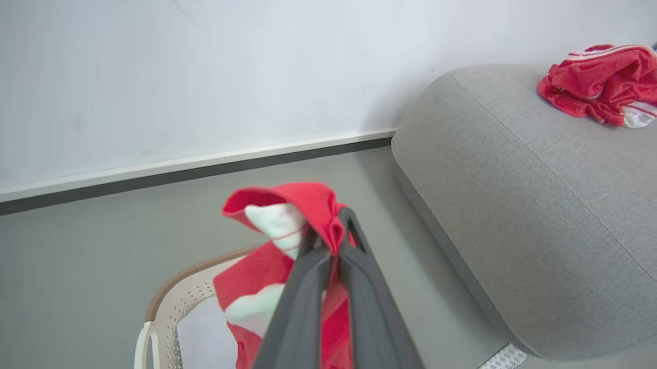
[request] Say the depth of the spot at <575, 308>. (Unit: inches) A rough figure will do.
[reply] 14 in or so.
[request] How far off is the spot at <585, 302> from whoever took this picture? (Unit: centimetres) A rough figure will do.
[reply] I'd say 33 cm.
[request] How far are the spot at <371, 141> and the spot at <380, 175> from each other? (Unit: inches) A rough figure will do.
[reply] 5 in
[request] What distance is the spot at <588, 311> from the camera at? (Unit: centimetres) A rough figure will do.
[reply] Approximately 33 cm.
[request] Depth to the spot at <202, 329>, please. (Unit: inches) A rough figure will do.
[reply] Somewhere near 15 in.
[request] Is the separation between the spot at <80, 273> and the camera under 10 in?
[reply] no
